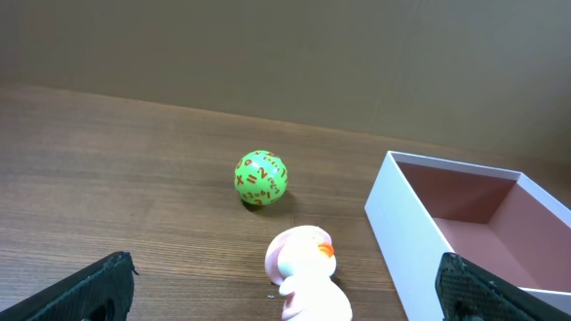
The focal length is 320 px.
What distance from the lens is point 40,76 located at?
1.762ft

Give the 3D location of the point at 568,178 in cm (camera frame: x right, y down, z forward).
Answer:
(61.1, 3.9, 67.1)

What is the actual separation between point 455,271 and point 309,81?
52.7 cm

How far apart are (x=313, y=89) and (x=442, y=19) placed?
254 mm

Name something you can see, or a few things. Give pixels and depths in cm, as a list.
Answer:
- pink hat (276, 248): 28.7 cm
- green ball (260, 178): 35.3 cm

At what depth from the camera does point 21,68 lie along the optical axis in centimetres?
52.8

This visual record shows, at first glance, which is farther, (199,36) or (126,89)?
(126,89)

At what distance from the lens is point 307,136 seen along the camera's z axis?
0.584 meters

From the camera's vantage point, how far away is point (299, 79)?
1.897 ft

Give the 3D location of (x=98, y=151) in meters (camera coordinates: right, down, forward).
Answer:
(-0.246, -0.012, 0.416)

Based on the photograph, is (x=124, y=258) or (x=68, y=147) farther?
(x=68, y=147)

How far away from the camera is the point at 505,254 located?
1.312 feet

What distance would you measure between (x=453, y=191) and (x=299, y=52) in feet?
1.093

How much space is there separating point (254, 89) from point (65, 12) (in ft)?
1.044

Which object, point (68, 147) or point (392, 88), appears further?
point (392, 88)

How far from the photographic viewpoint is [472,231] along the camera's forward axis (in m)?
0.430

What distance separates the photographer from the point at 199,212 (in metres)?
0.356

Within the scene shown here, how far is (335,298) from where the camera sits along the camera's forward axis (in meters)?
0.243
